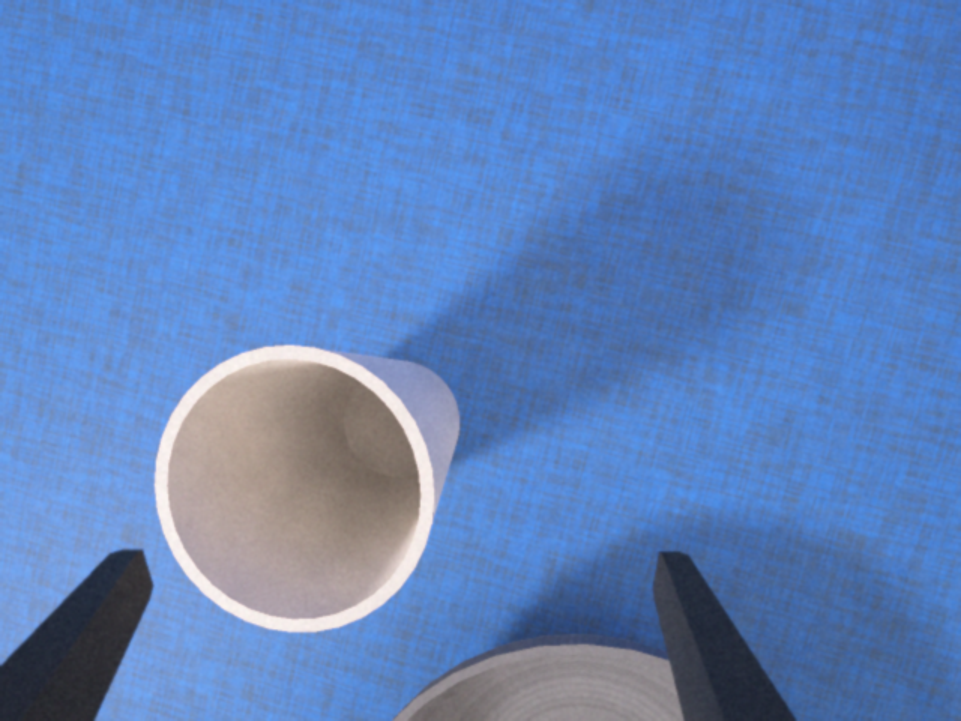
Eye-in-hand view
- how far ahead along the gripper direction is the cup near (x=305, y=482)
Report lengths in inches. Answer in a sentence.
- The fingertips would draw even with the cup near (x=305, y=482) after a forward move of 4.1 in.
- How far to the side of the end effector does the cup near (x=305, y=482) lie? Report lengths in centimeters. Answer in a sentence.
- Measured sideways from the fingers, the position of the cup near (x=305, y=482) is 4.5 cm to the left.
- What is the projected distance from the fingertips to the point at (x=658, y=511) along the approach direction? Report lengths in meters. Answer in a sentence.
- The remaining forward travel before the fingers are even with the point at (x=658, y=511) is 0.124 m.
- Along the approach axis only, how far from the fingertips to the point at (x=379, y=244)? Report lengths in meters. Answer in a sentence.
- For the fingertips to be even with the point at (x=379, y=244), the arm must advance 0.178 m.
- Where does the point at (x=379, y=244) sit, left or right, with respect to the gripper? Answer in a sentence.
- To reach the point at (x=379, y=244), the hand has to go left.
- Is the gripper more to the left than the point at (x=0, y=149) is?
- No
